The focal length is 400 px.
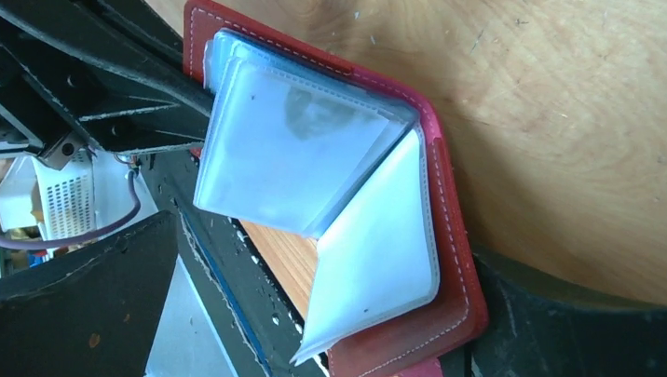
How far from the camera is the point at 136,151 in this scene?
17.8cm

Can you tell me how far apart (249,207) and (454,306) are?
3.39 inches

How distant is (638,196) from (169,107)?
6.15 inches

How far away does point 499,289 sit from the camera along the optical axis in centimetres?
8.5

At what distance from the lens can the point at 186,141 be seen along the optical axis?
0.569 feet

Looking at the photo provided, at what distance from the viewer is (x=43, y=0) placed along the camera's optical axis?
12.8 cm

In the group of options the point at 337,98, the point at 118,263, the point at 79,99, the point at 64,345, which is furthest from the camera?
the point at 79,99

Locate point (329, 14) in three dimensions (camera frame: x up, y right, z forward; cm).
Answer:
(7.8, -0.2, 17.5)

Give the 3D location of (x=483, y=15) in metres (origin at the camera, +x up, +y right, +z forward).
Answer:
(0.053, 0.046, 0.122)

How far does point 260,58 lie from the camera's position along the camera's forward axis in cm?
12.0

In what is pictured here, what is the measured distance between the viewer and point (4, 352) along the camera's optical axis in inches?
2.49

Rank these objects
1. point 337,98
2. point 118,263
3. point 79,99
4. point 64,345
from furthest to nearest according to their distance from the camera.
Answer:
1. point 79,99
2. point 337,98
3. point 118,263
4. point 64,345

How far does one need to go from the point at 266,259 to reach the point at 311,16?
154mm

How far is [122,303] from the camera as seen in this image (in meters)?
0.103

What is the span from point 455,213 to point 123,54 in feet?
0.417

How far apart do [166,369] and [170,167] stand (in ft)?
1.006

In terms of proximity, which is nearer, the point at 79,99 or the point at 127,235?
the point at 127,235

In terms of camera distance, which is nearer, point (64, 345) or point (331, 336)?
point (64, 345)

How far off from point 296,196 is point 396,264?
0.167 ft

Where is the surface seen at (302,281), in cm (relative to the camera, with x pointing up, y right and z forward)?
(-5.4, -1.8, 23.2)

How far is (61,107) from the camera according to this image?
15.8 cm

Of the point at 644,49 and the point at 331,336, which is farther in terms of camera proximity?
the point at 331,336

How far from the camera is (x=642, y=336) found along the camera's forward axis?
50 mm
